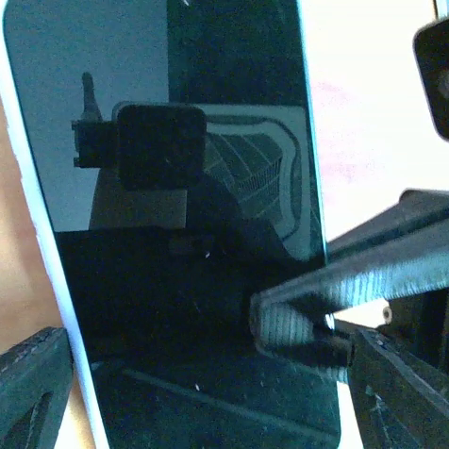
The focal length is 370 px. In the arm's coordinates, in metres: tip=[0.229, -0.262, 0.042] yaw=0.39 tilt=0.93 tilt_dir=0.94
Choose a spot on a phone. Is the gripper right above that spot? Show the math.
Phone: pixel (157, 109)
Going straight down, the gripper lands at: (197, 346)
Gap right in the picture: about -0.012 m
Gap up in the picture: about 0.061 m
Picture right, in the arm's axes = (cos(yaw), sin(yaw)) = (cos(0.39), sin(0.39)) = (0.925, 0.380)
Picture up, in the arm's axes = (-sin(yaw), cos(yaw)) = (-0.380, 0.925)
Move = gap right * picture right + gap up * picture up = -0.012 * (0.925, 0.380) + 0.061 * (-0.380, 0.925) = (-0.034, 0.052) m
New position = tip + move = (0.229, -0.262) + (-0.034, 0.052) = (0.195, -0.210) m
Length of the move = sqrt((-0.034)^2 + 0.052^2) = 0.062 m
Lined up (within 0.02 m)? 0.062 >= 0.02, so no
